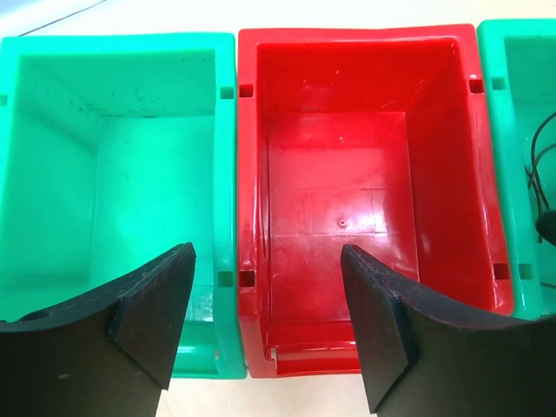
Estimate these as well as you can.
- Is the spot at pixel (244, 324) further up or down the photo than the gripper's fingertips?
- down
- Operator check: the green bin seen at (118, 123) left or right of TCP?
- left
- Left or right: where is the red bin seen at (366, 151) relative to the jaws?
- right
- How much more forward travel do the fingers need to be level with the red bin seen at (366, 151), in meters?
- 0.098 meters
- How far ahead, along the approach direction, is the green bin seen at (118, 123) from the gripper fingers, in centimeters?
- 11.9 centimeters
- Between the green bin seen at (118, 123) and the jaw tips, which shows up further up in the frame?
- the green bin seen at (118, 123)
